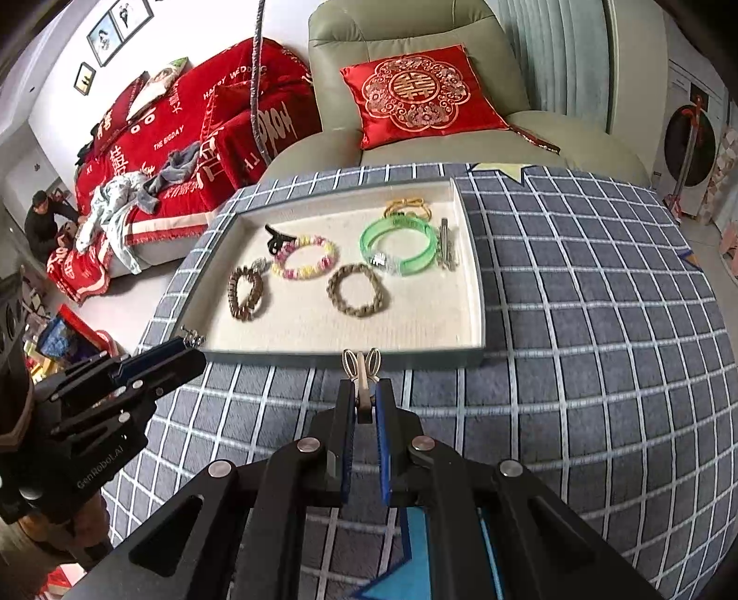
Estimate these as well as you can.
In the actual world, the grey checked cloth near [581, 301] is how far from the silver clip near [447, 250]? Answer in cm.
It comes to 13.6 centimeters.
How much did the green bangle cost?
I can't tell the green bangle's price from the photo.
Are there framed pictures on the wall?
Yes, there are framed pictures hanging on the white wall.
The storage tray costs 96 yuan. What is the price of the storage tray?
96 yuan.
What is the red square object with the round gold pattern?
It is a cushion resting on the green armchair.
